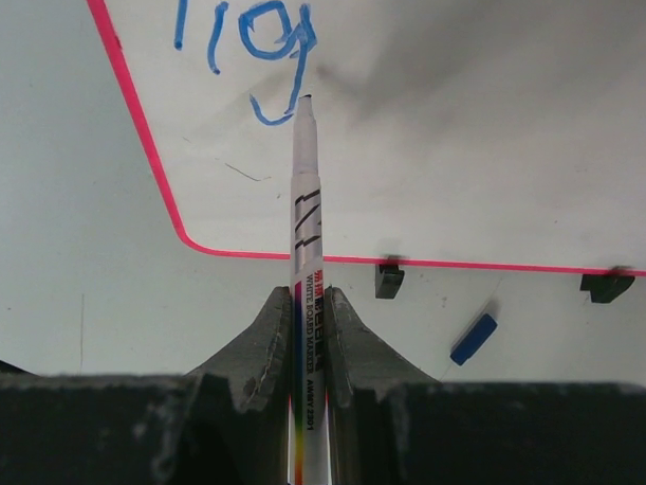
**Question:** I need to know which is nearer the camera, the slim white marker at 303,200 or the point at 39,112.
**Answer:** the slim white marker at 303,200

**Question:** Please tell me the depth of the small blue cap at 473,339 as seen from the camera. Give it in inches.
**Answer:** 13.0 inches

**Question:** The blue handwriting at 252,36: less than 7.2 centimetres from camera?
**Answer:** no

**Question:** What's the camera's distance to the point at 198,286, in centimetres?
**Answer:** 31.7 centimetres

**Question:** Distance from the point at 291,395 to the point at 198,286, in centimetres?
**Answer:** 21.5 centimetres

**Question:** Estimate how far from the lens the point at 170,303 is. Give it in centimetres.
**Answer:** 31.9 centimetres

